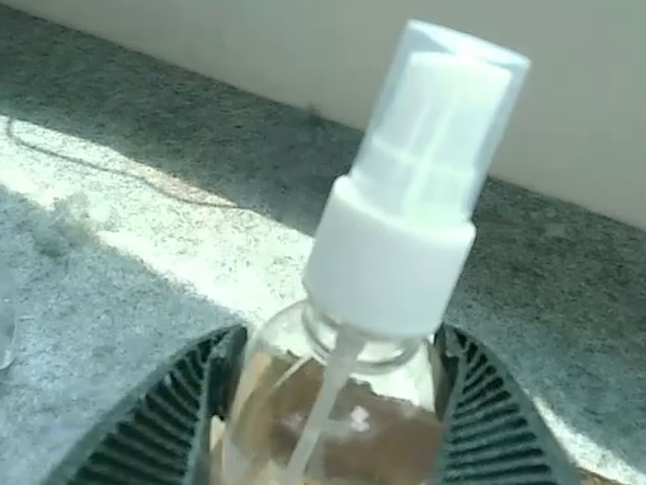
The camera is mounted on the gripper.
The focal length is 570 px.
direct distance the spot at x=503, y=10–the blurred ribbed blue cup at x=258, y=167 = not visible
